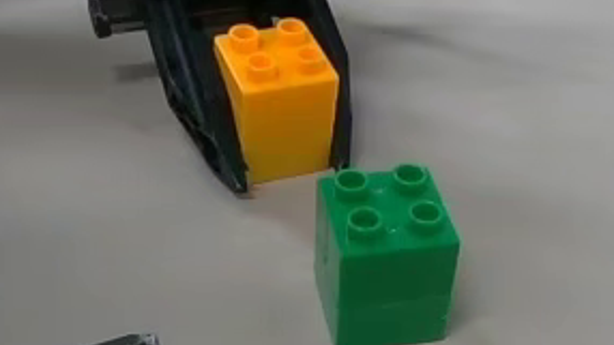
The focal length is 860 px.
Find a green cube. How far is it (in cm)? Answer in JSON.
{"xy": [385, 230], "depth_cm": 20.6}
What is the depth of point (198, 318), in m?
0.227
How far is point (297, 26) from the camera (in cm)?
26.5
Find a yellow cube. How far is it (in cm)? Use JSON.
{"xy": [280, 76], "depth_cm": 25.2}
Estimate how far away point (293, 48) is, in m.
0.261
